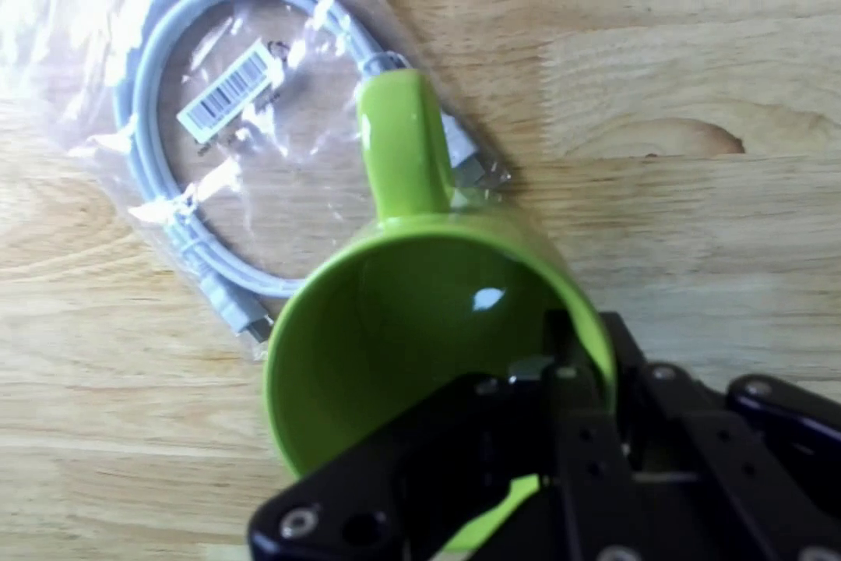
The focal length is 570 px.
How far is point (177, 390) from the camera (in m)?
0.299
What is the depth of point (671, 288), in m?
0.255
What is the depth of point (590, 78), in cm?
23.6
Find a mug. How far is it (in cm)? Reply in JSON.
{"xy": [419, 310], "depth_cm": 21.8}
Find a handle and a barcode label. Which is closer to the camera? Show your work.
Handle: at (405, 150), depth ≈ 14.2 cm
Barcode label: at (242, 82), depth ≈ 24.1 cm
Depths: 14.2 < 24.1
Closer: handle
